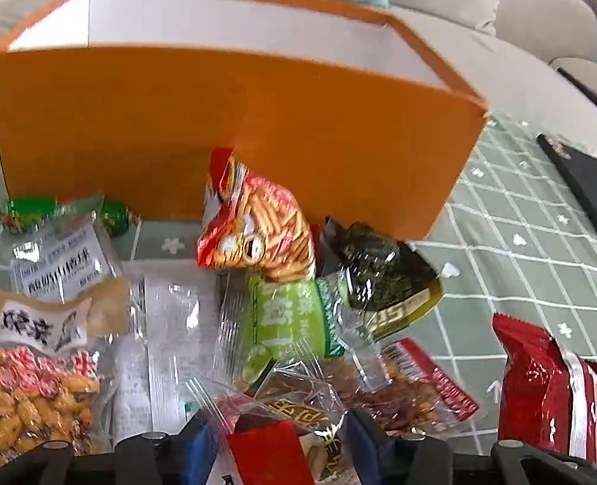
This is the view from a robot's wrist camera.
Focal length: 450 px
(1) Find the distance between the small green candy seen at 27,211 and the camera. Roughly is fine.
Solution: Roughly 23 cm.
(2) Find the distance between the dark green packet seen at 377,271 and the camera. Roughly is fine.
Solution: Roughly 25 cm.
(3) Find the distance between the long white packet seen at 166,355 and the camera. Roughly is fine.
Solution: Roughly 20 cm.
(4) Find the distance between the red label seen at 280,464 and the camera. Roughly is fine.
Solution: Roughly 12 cm.
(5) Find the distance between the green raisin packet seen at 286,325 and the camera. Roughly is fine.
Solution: Roughly 18 cm.
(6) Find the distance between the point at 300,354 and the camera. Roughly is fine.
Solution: Roughly 18 cm.
